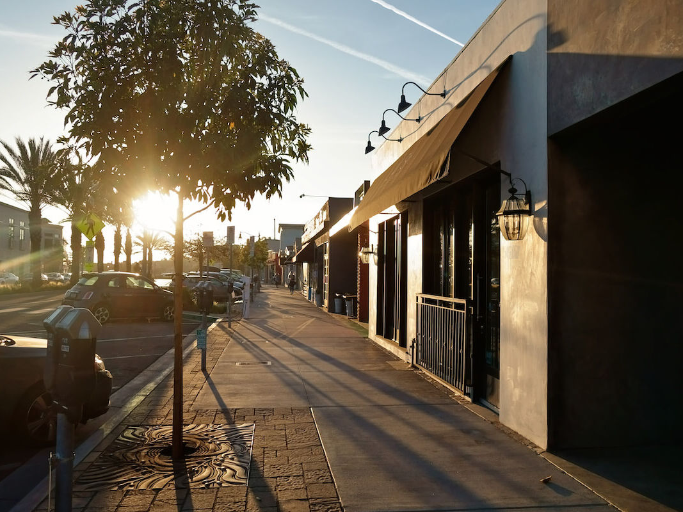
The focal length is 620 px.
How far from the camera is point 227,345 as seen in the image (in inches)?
535

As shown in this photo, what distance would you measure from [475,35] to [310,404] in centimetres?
511

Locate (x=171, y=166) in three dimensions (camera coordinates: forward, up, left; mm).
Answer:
(5690, 810, 1538)

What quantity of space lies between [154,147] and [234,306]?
23.9 meters

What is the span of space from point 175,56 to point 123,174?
1173mm

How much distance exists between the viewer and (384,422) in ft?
22.3

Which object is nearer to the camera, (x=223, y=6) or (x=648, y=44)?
(x=648, y=44)

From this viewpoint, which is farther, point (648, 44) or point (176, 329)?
point (176, 329)

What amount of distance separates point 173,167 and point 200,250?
46.0 metres

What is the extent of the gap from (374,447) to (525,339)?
1.79 m

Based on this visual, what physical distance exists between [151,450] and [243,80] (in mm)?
3529

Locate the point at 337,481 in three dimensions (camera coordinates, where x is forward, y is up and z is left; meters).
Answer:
(4.90, -1.77, 0.03)

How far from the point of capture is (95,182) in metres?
6.10

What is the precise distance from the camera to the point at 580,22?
5.11 metres

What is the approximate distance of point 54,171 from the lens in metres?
5.76

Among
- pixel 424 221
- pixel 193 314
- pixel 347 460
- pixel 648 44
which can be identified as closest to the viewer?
pixel 648 44

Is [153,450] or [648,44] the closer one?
[648,44]

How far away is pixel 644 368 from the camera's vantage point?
573 cm

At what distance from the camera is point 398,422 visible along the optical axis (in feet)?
22.3

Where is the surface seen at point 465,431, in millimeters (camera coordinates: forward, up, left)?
(6412, -1802, -1279)

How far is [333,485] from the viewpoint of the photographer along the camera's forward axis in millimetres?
4829

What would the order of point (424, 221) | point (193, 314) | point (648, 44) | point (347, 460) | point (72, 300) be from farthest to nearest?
1. point (193, 314)
2. point (72, 300)
3. point (424, 221)
4. point (347, 460)
5. point (648, 44)

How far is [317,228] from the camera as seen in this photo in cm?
3141
